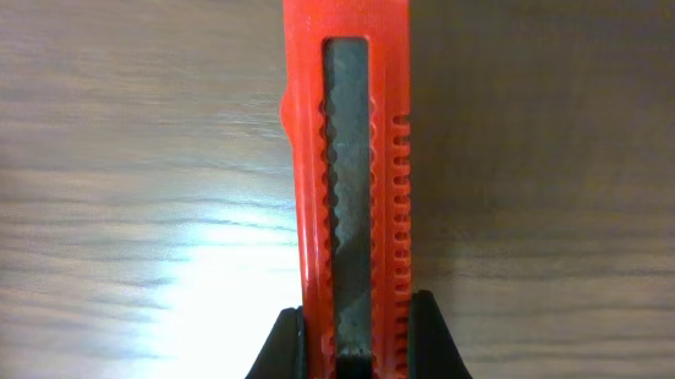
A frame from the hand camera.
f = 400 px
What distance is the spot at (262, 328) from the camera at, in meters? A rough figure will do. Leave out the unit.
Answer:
0.13
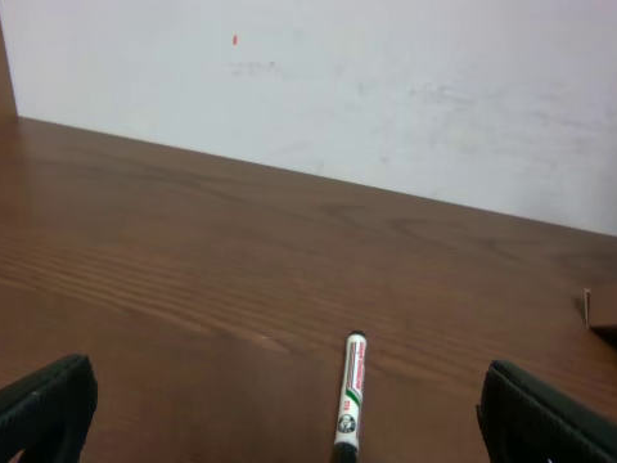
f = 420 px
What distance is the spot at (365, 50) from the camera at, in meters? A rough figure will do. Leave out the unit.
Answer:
0.54
